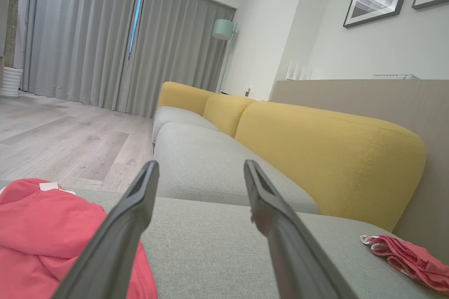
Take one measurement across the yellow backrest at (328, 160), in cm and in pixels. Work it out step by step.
Physical size ≈ 111.4 cm
Endpoints: (234, 137), (418, 183)
Apparent size = √((418 − 234)² + (183 − 137)²) = 190 px
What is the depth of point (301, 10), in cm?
180.7
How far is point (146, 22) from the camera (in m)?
3.261
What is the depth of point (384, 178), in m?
0.717
